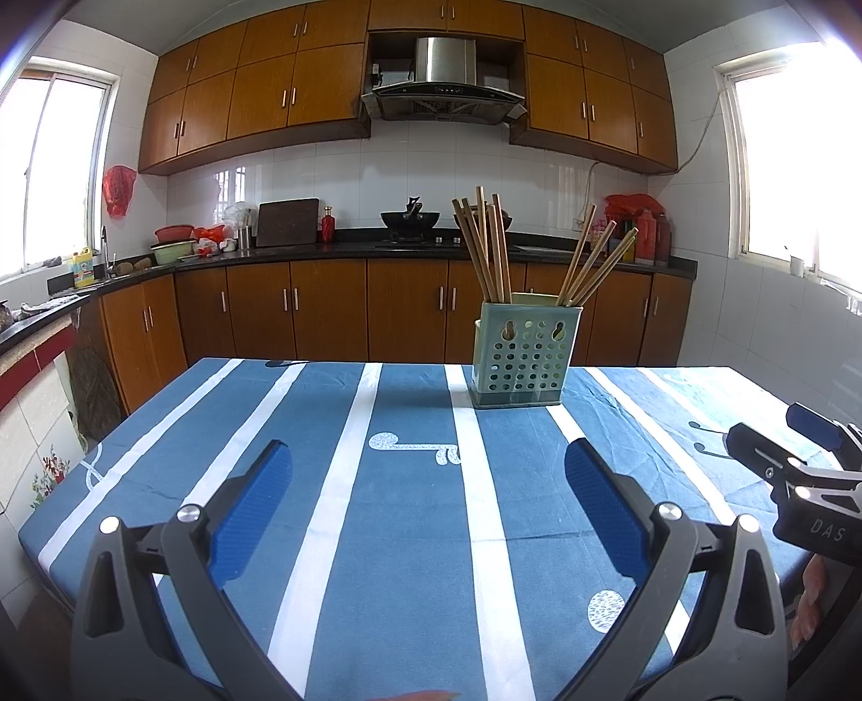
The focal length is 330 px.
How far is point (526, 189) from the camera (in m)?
1.87
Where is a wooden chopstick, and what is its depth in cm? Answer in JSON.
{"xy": [626, 242], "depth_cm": 32.4}
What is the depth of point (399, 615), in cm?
16.3
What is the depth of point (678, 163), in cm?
145.0
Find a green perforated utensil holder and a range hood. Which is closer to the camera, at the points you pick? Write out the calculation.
Green perforated utensil holder: pixel (525, 339), depth ≈ 39.5 cm
Range hood: pixel (444, 91), depth ≈ 128.3 cm
Depths: 39.5 < 128.3
Answer: green perforated utensil holder
